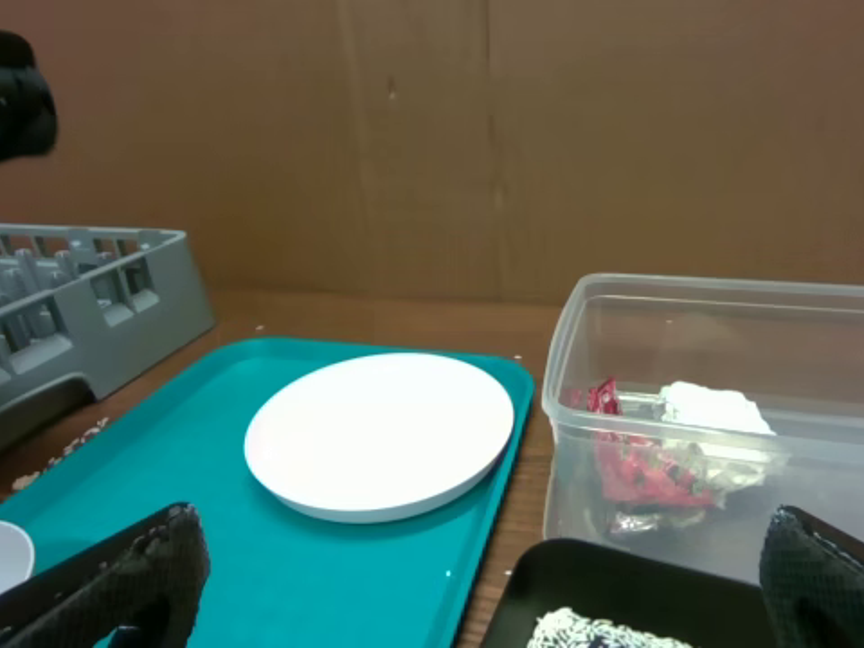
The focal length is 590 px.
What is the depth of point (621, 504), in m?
0.286
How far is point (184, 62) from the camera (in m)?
0.624
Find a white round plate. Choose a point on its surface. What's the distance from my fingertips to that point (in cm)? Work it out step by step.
Where the fingertips would meet: at (479, 536), depth ≈ 9.5 cm
White round plate: at (380, 434), depth ≈ 41.9 cm
Ahead = object depth - fingertip depth = 41.9 - 9.5 = 32.4 cm
Right of the fingertips ≈ -7.2 cm
Down from the fingertips ≈ 4.6 cm
Total distance = √(ahead² + right² + down²) = √(32.4² + (-7.2)² + 4.6²) = 33.5 cm
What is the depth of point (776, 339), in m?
0.403
